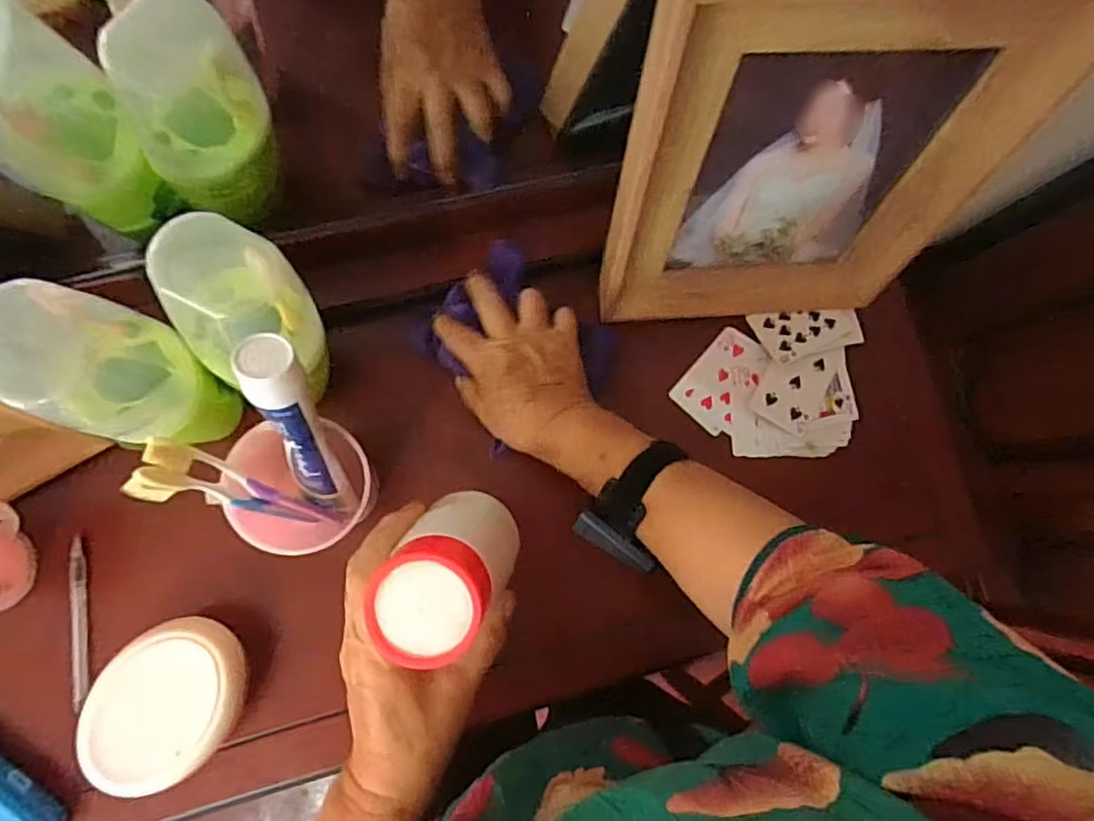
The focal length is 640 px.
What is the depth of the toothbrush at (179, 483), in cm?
42.1
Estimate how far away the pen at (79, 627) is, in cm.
50.5
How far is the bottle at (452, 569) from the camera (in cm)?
37.2
